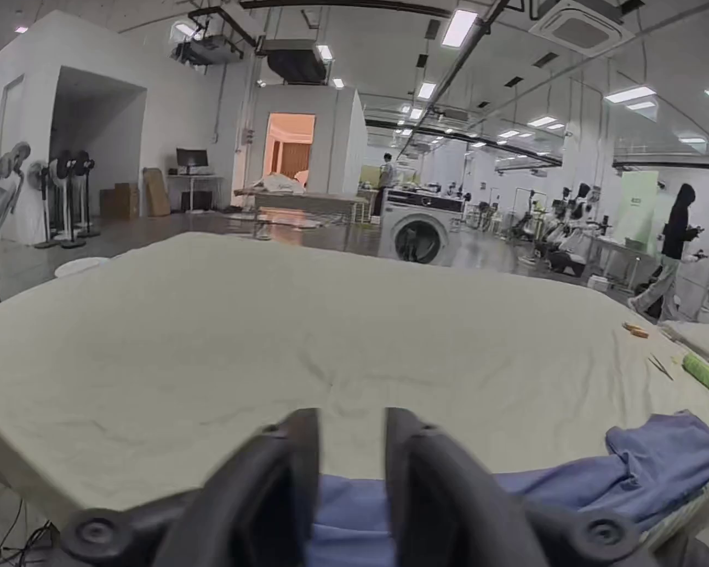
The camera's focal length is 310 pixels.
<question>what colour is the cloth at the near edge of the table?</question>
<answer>bluish purple</answer>
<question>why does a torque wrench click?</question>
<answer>It clicks to tell you the set torque has been reached, so you stop tightening.</answer>
<question>Depth of point (282, 349) from the viewer? Tell me briefly.</question>
<answer>0.52 metres or so.</answer>
<question>Please compute the straight-line distance between the table at (222, 358) and point (503, 49). Tell me briefly.</question>
<answer>Around 9.36 metres, point to point.</answer>
<question>Work out whether the table at (222, 358) or point (582, 201) is the more distant one. Tell me briefly.</question>
<answer>The farther one is point (582, 201).</answer>
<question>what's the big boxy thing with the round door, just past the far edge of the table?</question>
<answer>It's a front-loading washing machine.</answer>
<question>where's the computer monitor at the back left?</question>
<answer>It's on a small desk against the wall.</answer>
<question>Seen from the camera, which is farther off, point (219, 190) or point (92, 163)? Tell me briefly.</question>
<answer>Point (219, 190), it's more distant.</answer>
